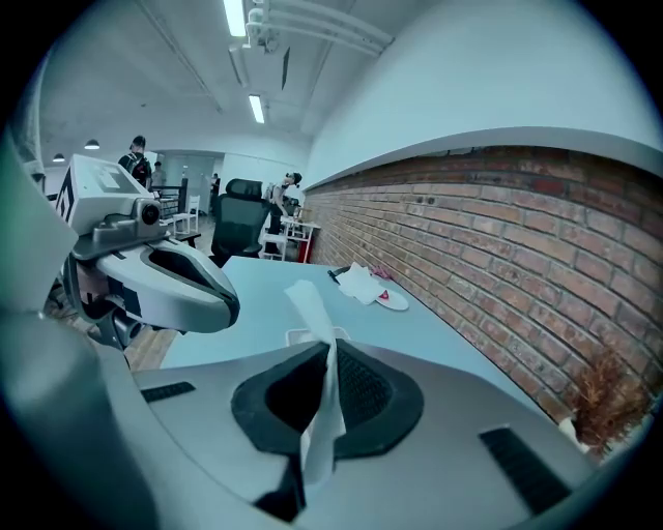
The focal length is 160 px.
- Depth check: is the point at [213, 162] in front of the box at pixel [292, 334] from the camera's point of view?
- no
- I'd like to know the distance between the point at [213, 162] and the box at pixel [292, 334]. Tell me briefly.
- It comes to 6.00 metres.
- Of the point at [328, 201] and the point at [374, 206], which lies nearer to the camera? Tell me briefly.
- The point at [374, 206] is closer.
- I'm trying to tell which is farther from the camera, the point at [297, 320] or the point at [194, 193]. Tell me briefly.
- The point at [194, 193], I'd say.
